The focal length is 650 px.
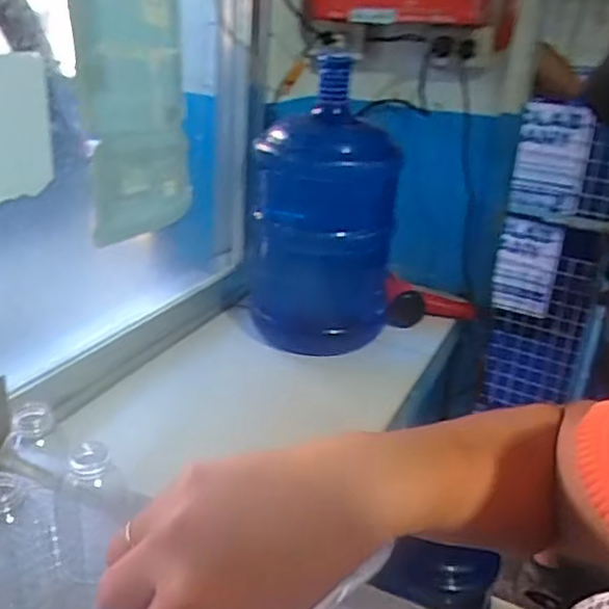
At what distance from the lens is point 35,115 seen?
32.47 inches

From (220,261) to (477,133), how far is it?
0.558m

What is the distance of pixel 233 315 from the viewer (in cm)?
124.0

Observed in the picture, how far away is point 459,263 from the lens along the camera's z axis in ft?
4.416

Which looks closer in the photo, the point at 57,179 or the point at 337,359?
the point at 57,179

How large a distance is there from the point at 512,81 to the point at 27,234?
916mm

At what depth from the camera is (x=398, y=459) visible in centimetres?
30.0

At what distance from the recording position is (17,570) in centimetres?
54.5

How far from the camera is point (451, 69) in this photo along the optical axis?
47.12 inches

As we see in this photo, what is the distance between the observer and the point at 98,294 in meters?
0.965

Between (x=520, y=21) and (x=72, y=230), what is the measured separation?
0.836 meters

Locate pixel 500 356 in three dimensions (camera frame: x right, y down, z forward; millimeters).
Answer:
(645, 173, 2132)

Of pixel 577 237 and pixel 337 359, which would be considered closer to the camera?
pixel 337 359

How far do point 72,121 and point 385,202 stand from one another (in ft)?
1.613

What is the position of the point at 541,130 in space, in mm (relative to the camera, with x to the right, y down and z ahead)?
(700, -513, 1907)

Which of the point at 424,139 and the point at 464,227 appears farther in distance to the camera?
the point at 464,227

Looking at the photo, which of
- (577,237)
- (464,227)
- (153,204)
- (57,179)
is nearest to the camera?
(57,179)

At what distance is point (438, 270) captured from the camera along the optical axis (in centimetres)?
131.9

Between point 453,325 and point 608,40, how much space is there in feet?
3.753

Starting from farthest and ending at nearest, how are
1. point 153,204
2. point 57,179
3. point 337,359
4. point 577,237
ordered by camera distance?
point 577,237, point 337,359, point 153,204, point 57,179

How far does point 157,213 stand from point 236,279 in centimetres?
28.6

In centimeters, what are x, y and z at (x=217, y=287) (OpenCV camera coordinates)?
(-16.9, -3.3, 126.2)

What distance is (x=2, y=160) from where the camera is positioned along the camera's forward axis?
0.944 m
